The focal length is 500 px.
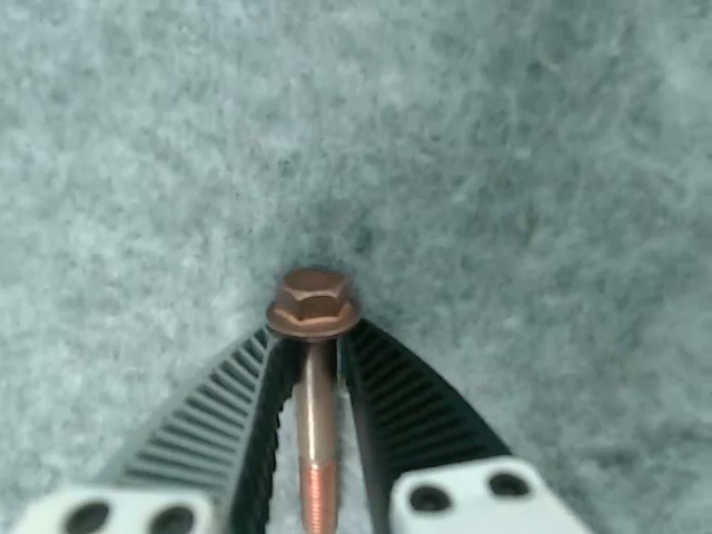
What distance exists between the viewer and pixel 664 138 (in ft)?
0.344

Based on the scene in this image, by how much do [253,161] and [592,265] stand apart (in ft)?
0.258

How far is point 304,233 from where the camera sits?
0.111 metres

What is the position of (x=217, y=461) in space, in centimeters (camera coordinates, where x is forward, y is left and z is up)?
(8.1, 2.2, -3.1)

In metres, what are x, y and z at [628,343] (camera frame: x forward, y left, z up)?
(0.120, -0.065, -0.017)

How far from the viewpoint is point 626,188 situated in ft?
0.355

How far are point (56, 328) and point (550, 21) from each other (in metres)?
0.126

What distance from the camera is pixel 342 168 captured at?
10.7 centimetres

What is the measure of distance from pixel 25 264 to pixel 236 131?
0.057m

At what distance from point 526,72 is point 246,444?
88 mm

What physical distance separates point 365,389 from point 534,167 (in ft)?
0.191

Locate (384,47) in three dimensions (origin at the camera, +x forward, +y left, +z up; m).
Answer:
(0.099, -0.006, 0.044)

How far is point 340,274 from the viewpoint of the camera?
0.110 meters

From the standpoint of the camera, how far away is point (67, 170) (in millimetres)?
106

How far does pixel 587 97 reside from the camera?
10.2 centimetres

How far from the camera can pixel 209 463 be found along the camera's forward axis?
3.17 inches

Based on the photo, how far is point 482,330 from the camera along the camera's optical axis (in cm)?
11.9

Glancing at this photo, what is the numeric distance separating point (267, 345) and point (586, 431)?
8.4cm
